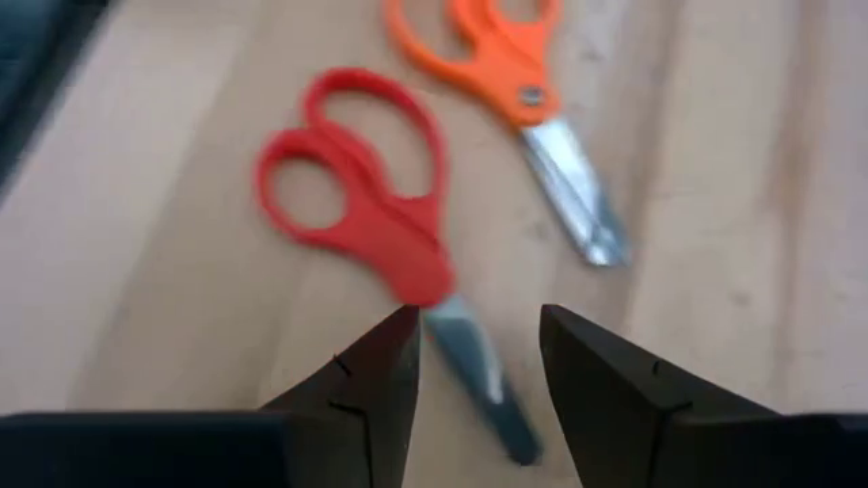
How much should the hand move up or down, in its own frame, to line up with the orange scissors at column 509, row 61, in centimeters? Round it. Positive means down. -6
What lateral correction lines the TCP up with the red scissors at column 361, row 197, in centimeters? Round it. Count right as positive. -3
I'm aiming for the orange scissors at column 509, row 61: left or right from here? right
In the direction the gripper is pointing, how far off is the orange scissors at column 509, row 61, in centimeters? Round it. 6
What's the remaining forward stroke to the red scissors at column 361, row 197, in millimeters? 26
